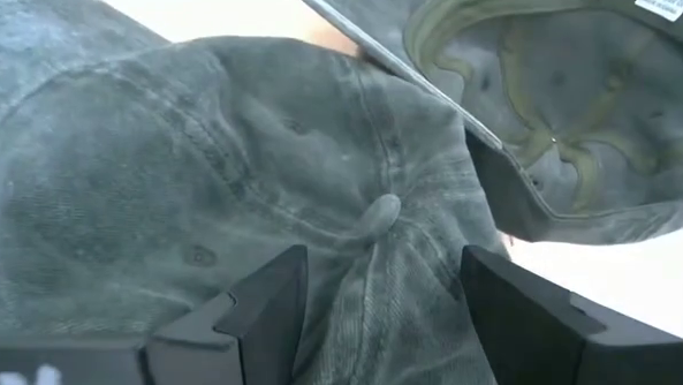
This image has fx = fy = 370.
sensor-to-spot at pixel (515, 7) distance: 9.6 inches.
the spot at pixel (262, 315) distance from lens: 2.6 inches.
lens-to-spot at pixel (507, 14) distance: 9.8 inches.
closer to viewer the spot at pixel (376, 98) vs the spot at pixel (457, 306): The spot at pixel (457, 306).
